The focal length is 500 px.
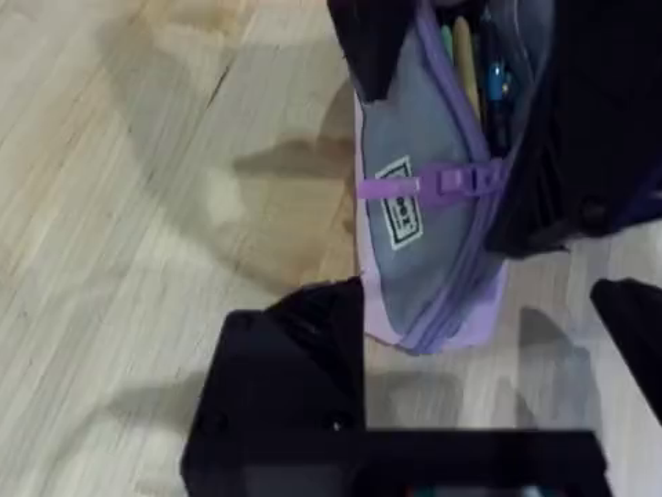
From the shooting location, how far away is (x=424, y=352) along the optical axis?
234 millimetres

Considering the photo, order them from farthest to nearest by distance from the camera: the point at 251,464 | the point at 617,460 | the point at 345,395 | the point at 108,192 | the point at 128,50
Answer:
the point at 128,50
the point at 108,192
the point at 617,460
the point at 345,395
the point at 251,464

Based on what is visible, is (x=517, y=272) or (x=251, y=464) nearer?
(x=251, y=464)

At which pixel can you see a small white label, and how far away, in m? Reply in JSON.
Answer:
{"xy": [402, 216], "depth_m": 0.223}

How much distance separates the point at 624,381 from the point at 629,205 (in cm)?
20.1

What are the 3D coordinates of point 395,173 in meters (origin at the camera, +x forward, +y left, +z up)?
(0.229, -0.030, 0.035)

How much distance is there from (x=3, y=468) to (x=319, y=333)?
0.565ft

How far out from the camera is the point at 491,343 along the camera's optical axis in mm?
261

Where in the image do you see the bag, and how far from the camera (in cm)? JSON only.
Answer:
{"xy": [432, 207], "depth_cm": 20.6}

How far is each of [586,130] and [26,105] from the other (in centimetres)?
29.8

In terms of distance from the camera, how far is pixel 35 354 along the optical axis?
248 mm

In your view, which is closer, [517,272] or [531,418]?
[531,418]

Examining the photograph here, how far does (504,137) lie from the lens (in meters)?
0.251

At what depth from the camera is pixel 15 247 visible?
266 millimetres

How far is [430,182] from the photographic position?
19.8 cm

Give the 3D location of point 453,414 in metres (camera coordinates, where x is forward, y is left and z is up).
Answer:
(0.248, -0.062, -0.084)

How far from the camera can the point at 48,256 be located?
0.870ft

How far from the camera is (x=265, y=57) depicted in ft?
1.032

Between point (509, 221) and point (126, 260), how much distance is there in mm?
200
